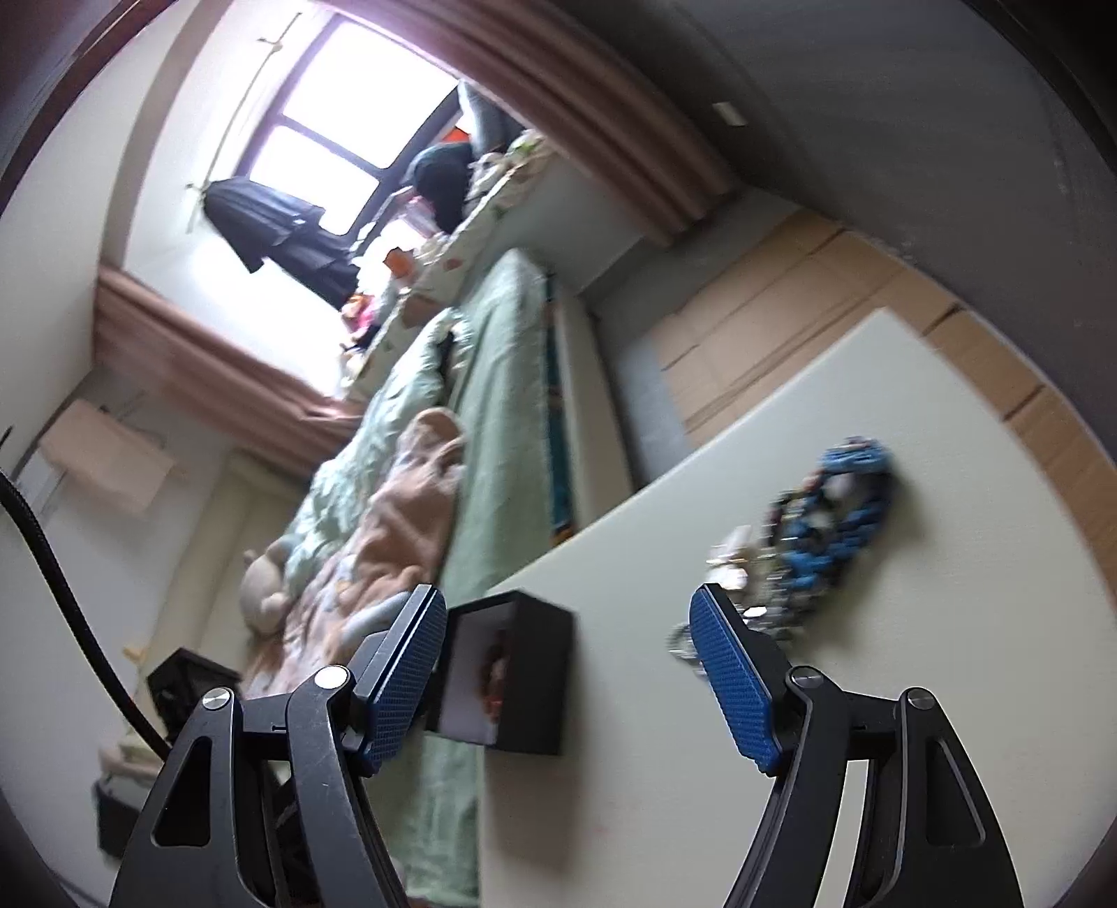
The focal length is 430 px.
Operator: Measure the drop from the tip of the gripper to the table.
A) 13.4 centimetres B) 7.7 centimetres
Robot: A
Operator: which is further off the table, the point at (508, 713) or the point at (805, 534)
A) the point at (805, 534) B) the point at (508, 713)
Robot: B
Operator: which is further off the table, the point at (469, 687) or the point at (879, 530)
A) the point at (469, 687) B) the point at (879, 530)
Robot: A
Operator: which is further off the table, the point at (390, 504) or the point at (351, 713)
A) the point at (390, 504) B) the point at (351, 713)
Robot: B
